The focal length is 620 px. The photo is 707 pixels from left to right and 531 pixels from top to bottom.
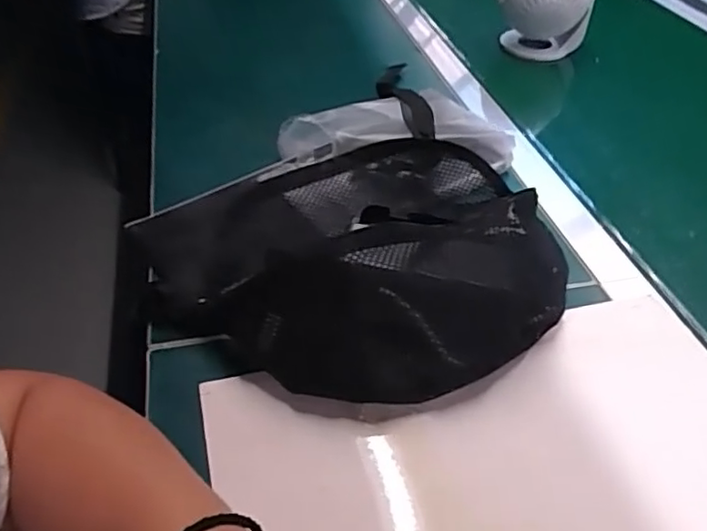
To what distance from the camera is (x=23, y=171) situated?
1886 mm

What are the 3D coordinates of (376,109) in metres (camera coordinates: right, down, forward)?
(0.023, -0.156, 0.620)

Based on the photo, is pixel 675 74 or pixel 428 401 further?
pixel 675 74

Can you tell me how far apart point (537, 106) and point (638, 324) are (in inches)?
21.05

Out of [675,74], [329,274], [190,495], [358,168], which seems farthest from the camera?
[675,74]

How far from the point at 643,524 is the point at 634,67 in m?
0.669

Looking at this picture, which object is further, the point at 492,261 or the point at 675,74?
the point at 675,74

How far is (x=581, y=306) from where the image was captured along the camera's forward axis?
0.471 meters

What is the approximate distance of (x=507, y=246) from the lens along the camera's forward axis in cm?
43.4

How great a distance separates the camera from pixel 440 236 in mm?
435

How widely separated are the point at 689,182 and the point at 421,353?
2.036ft

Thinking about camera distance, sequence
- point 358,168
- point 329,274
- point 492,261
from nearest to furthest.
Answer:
point 329,274
point 492,261
point 358,168

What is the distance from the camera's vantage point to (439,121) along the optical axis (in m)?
0.620

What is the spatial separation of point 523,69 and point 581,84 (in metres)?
0.086

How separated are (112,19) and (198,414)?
4.850 ft

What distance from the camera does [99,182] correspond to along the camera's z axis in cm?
188.0

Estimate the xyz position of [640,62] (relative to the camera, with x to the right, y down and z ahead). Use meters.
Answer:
(0.386, -0.273, 0.833)

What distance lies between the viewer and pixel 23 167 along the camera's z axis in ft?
6.183

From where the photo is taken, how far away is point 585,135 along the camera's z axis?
875 mm

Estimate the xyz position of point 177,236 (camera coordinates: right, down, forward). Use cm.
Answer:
(-14.1, -2.3, 49.4)

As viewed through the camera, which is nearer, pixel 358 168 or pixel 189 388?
pixel 189 388

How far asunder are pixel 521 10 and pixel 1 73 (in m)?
1.555

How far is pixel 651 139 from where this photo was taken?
0.834 m
